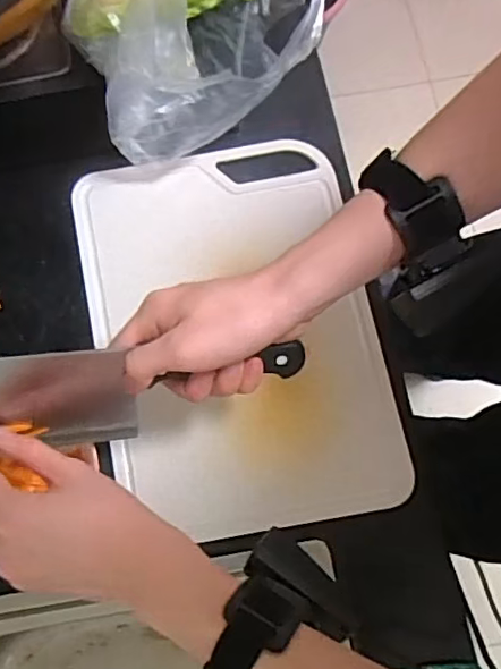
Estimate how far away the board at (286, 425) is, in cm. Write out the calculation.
Opposite edges: (198, 154), (269, 529)
Physical span ≈ 32.9 cm
Apparent span = √((269 − 198)² + (529 − 154)²) = 382 px
Focal length ≈ 640 px
Depth = focal length × physical span ÷ apparent span = 640 × 32.9 ÷ 382 = 55.1 cm
